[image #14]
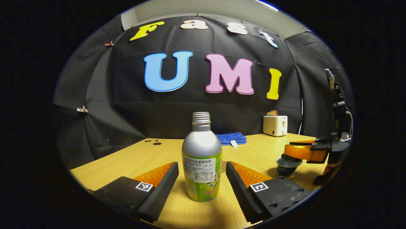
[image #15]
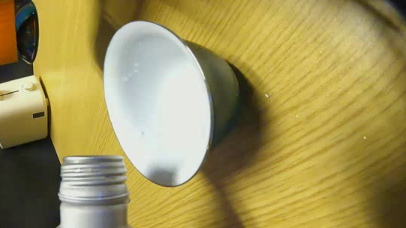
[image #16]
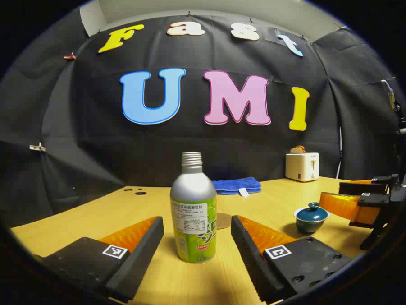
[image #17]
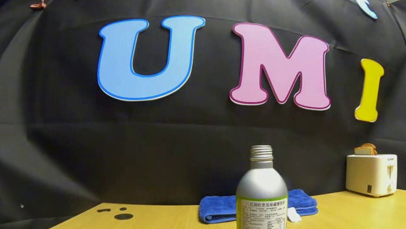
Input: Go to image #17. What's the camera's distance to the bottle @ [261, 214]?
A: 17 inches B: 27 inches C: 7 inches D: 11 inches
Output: C
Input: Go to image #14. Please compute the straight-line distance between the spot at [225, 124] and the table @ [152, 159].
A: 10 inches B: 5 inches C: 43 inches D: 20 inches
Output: D
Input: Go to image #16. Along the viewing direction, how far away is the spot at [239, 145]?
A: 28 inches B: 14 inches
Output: A
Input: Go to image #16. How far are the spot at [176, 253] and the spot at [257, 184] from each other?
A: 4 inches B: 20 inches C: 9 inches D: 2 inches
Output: B
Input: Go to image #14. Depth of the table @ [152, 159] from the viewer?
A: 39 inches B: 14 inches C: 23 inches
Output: B
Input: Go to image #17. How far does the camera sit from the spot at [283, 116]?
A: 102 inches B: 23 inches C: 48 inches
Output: B
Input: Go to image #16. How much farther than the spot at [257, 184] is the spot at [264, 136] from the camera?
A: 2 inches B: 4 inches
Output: B
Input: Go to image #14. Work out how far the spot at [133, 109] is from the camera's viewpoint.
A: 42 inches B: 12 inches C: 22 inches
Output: C
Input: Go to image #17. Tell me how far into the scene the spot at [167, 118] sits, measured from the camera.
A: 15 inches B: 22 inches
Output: B
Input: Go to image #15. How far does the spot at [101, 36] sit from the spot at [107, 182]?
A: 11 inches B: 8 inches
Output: B
